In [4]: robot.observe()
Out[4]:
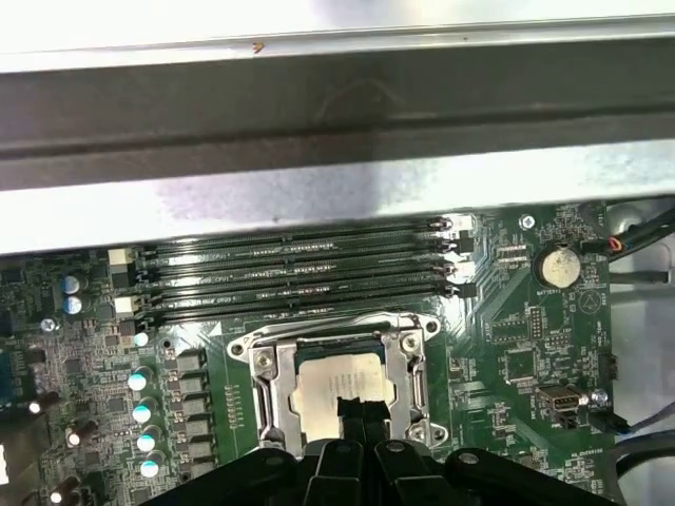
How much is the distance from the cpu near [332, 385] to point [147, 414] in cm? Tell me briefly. About 8.6 cm.
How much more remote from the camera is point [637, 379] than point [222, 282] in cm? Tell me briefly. by 4.1 cm
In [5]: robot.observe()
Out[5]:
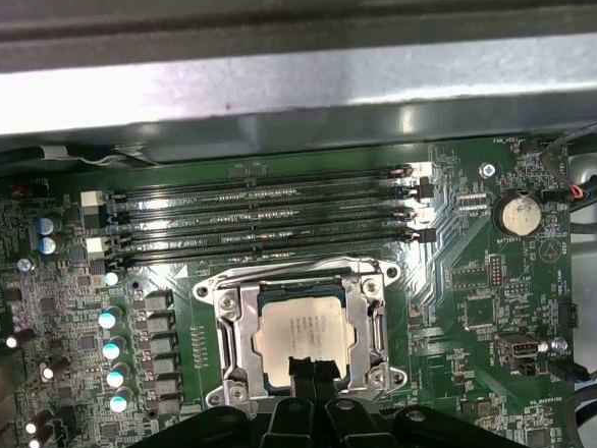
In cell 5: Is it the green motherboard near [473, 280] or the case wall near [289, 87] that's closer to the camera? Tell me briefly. Going with the case wall.
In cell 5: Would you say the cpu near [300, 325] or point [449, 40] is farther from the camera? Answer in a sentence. The more distant is the cpu near [300, 325].
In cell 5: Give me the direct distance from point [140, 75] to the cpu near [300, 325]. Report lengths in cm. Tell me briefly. roughly 16.6 cm
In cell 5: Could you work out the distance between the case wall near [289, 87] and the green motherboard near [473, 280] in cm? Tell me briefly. approx 19.3 cm
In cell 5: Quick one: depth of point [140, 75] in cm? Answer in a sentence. That's 4.5 cm.
